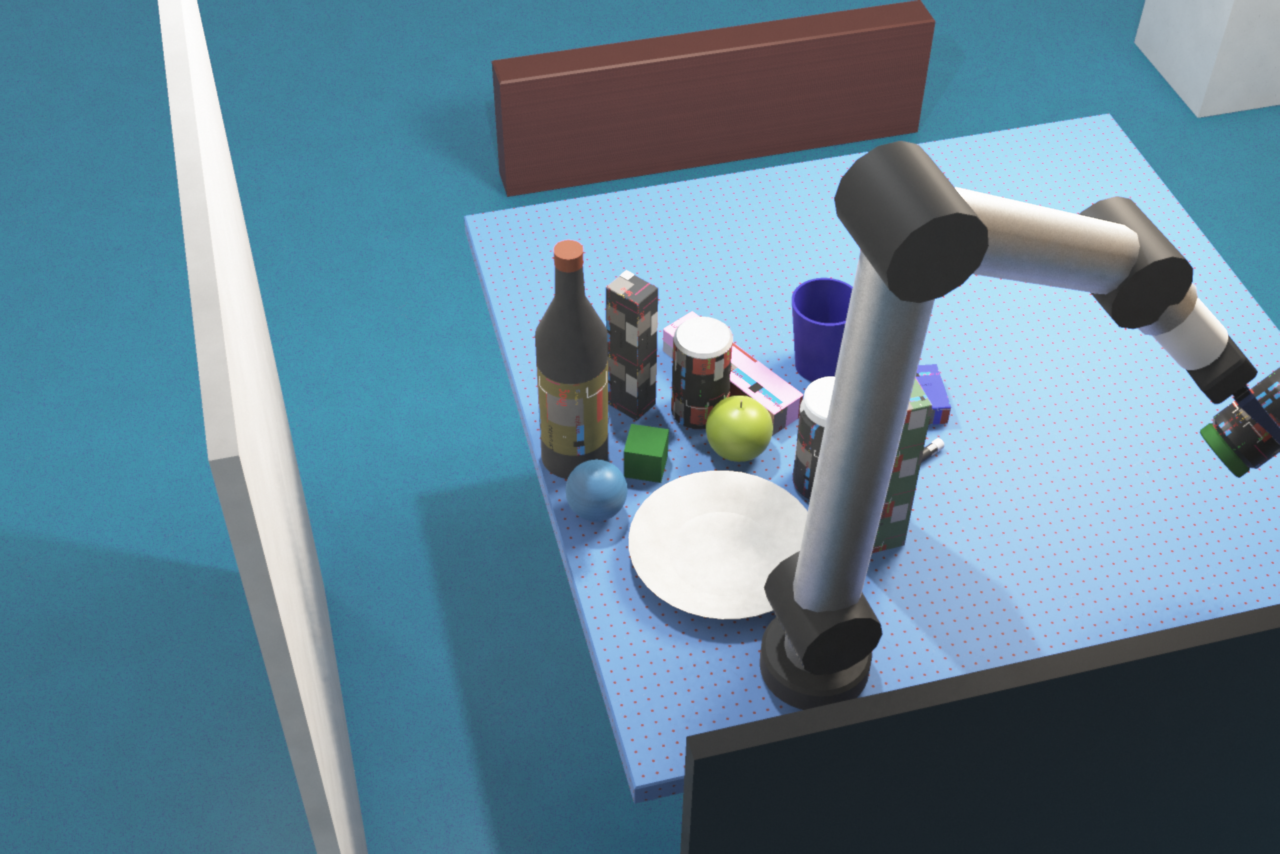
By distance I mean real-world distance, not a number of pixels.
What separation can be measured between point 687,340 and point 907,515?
30.6 centimetres

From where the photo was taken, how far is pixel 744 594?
66.09 inches

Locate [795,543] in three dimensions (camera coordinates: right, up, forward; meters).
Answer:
(0.165, -0.124, 1.717)

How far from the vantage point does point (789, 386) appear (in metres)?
1.844

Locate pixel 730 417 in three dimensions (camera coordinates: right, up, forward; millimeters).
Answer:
(99, 10, 1770)

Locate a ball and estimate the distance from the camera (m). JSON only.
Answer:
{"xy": [596, 490], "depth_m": 1.705}

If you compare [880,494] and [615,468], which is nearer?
[880,494]

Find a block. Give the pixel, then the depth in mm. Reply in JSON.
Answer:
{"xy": [646, 453], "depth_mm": 1763}

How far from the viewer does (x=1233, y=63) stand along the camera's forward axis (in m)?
3.385

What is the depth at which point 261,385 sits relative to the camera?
162.5 cm

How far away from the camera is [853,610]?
1.503 m

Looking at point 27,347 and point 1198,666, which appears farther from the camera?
point 27,347

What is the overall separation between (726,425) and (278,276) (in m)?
1.573

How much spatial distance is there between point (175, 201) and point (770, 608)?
203.5 centimetres

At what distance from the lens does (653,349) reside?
180.3cm

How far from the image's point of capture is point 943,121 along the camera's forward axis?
11.354 ft

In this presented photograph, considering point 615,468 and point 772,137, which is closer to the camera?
point 615,468

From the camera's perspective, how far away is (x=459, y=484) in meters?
2.737

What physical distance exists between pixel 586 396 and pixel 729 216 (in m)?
0.507
